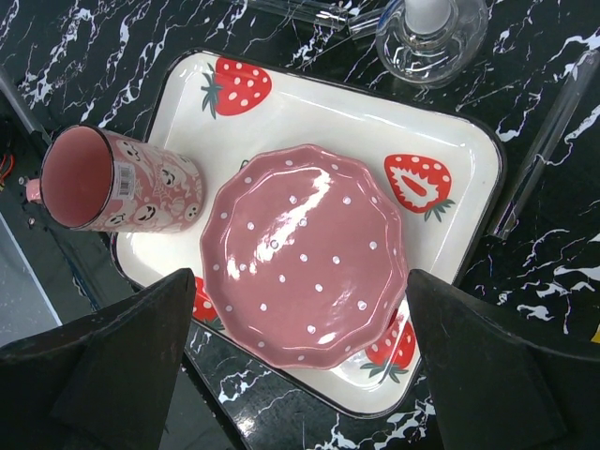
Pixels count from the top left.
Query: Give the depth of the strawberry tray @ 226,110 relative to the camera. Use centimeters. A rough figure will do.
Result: 38 centimeters
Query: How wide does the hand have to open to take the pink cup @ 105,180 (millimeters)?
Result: 80 millimeters
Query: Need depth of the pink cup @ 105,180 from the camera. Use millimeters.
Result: 282 millimeters
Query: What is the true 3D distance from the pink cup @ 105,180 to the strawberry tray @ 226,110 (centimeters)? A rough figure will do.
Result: 15 centimeters
